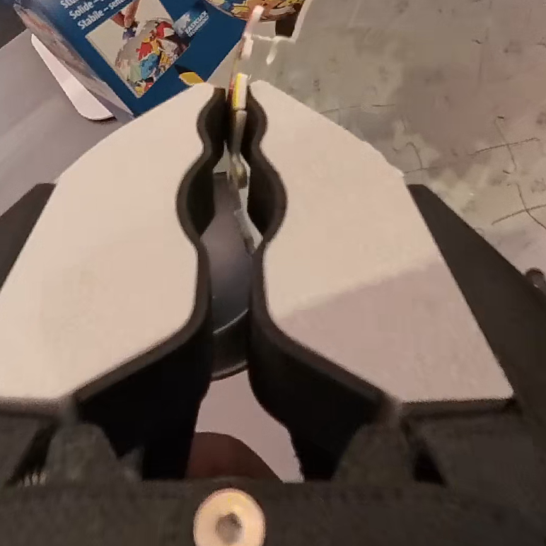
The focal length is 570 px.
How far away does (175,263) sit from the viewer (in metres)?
0.081

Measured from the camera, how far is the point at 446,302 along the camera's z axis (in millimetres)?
79

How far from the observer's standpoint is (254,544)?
56 mm

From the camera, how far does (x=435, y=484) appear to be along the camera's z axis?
0.065 metres

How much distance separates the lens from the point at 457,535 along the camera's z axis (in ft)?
0.186

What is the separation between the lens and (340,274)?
0.081m

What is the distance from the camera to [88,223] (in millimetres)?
85

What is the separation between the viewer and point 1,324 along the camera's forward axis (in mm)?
73

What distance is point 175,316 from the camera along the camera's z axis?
75 mm
